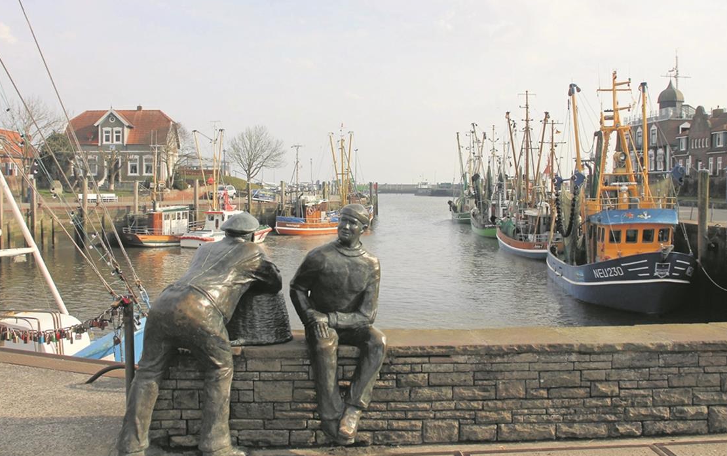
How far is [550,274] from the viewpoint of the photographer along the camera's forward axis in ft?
91.7

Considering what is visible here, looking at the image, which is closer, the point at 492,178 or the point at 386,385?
the point at 386,385

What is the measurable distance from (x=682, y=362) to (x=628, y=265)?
55.0 feet

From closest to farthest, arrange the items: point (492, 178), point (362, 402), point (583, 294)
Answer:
point (362, 402), point (583, 294), point (492, 178)

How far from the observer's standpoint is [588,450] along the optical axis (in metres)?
4.58

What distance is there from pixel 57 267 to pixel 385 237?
27933 millimetres

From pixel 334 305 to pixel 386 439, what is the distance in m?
1.05

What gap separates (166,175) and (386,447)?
62067 millimetres

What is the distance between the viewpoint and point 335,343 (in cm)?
447

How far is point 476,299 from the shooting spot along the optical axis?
955 inches

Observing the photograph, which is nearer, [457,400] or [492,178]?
[457,400]

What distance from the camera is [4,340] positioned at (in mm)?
10447

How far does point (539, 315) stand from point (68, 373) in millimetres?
17280

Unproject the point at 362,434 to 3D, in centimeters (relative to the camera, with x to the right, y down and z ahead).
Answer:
(-1, 151, 462)

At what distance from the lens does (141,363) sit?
441 centimetres

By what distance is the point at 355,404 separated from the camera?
4464 mm

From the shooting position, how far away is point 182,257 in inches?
1422

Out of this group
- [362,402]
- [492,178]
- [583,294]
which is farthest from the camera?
[492,178]

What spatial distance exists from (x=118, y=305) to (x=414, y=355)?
3.08 m

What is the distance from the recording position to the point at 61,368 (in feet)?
22.7

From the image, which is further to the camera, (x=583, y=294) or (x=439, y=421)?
(x=583, y=294)

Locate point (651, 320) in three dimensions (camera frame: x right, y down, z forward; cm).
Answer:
(919, 297, 2025)

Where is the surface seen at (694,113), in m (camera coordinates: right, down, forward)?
(35.60, -12.33, 68.08)
